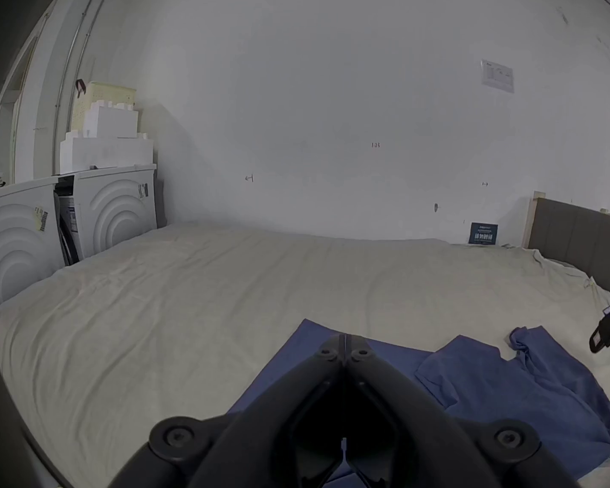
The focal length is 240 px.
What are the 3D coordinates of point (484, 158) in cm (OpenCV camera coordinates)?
(90.6, -44.1, 94.8)

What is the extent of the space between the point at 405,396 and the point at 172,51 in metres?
1.916

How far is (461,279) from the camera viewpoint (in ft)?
2.181

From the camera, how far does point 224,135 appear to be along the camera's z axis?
1.206m

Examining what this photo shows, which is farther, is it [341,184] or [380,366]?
[341,184]

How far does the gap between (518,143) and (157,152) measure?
7.075ft

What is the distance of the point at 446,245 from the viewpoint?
101.4 cm

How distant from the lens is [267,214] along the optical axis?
1277 millimetres

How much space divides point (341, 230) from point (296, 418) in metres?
1.180

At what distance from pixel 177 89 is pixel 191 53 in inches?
9.73

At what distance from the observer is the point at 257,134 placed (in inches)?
46.06

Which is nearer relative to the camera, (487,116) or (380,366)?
(380,366)

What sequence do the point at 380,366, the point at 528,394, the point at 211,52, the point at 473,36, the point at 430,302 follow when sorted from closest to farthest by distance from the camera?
1. the point at 380,366
2. the point at 528,394
3. the point at 430,302
4. the point at 473,36
5. the point at 211,52

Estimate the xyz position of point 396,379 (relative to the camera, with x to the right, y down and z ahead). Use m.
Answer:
(0.029, 0.047, 0.071)

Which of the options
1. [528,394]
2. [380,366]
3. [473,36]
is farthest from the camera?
[473,36]

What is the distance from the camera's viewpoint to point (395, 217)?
1141 mm

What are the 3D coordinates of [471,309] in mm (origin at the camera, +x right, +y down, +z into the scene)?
(416, 176, 503)

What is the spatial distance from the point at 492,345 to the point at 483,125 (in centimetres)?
111.7

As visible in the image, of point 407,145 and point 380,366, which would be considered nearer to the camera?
point 380,366

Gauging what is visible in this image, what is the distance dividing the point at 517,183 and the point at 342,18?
51.79 inches

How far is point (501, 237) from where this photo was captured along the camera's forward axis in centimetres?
103.7

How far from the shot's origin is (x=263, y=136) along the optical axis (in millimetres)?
1166

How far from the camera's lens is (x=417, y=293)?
598 millimetres
